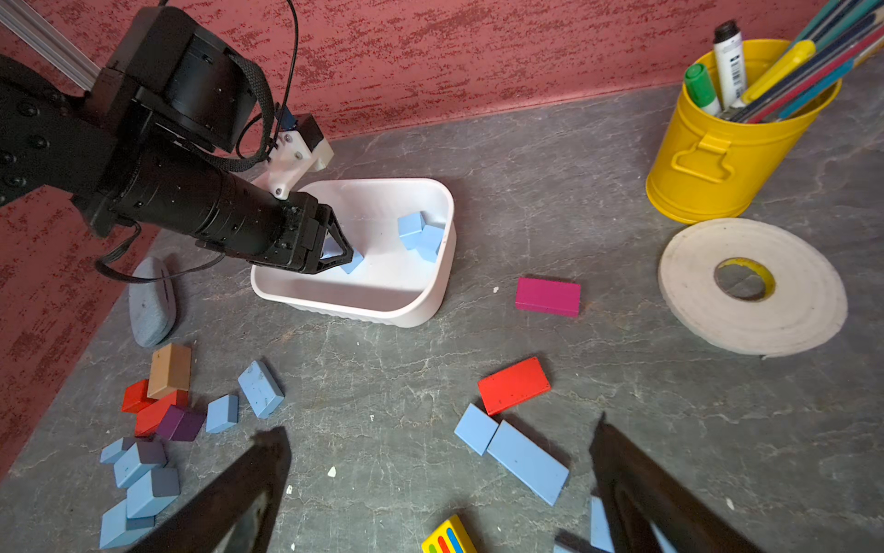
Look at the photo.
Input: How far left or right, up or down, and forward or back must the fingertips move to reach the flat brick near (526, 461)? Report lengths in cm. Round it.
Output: right 7, down 16, forward 10
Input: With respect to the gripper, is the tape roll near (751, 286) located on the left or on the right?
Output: right
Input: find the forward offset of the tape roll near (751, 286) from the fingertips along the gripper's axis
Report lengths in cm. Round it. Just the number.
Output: 18
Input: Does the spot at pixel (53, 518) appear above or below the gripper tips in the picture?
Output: below
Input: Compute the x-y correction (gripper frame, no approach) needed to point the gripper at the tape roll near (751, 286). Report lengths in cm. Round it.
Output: right 28, down 5
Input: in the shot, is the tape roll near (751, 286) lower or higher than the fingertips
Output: higher
